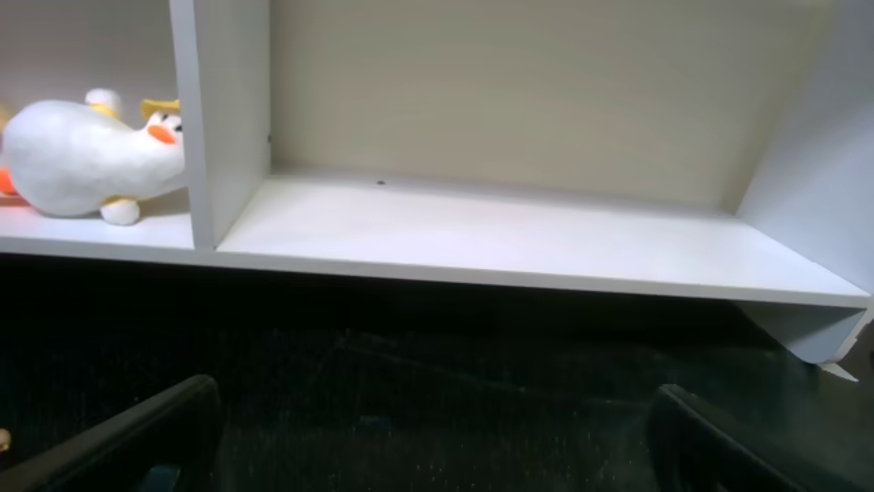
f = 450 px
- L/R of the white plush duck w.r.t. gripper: left
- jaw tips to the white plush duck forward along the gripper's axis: 206 mm
